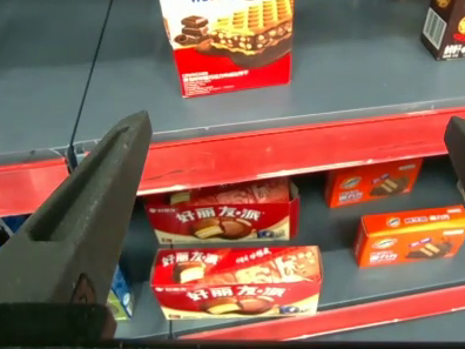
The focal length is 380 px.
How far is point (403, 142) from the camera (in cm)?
33.5
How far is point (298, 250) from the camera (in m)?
0.52
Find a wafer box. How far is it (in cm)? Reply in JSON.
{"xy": [233, 7], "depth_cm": 28.0}
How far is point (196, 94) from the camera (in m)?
0.32
